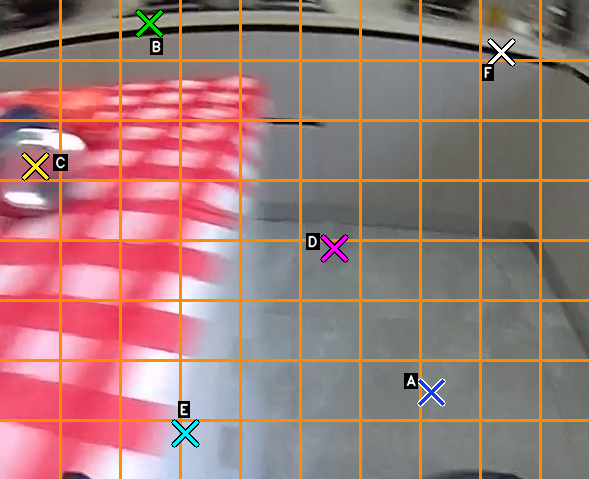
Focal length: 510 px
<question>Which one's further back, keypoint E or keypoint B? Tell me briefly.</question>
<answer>It would be keypoint B.</answer>
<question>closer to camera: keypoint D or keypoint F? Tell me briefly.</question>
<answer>The nearer one is keypoint F.</answer>
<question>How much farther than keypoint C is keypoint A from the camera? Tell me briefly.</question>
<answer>Around 1.00 m, I think.</answer>
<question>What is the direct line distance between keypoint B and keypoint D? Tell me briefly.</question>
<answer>It comes to 1.05 m.</answer>
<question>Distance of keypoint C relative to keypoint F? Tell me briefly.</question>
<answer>approx 1.67 m</answer>
